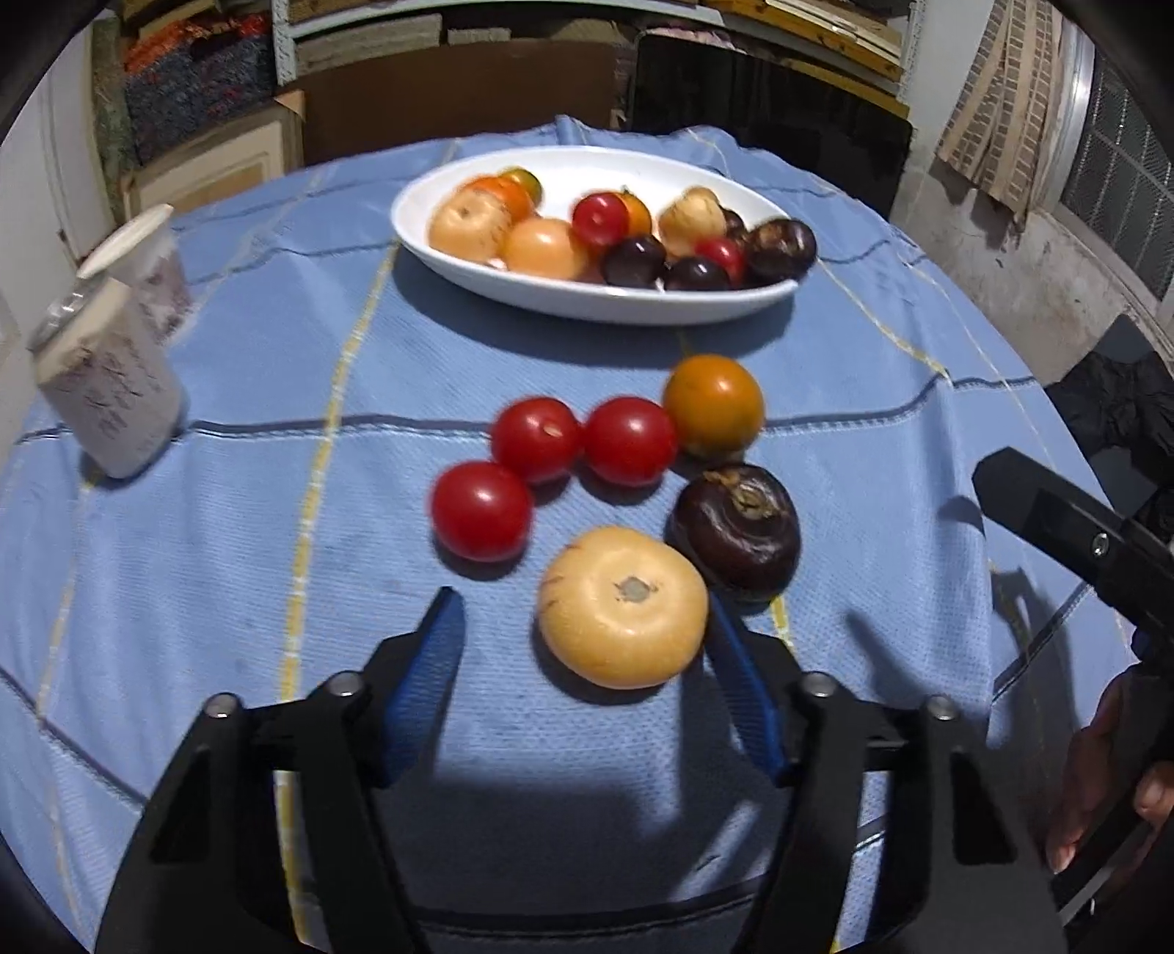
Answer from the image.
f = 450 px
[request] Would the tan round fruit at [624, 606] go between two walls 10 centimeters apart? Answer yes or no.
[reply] yes
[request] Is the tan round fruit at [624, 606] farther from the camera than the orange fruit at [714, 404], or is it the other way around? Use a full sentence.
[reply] Of the tan round fruit at [624, 606] and the orange fruit at [714, 404], the one sitting further away is the orange fruit.
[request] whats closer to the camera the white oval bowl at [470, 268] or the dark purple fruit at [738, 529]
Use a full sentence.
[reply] Looking at the white oval bowl at [470, 268] and the dark purple fruit at [738, 529], the camera sits closer to the dark purple fruit.
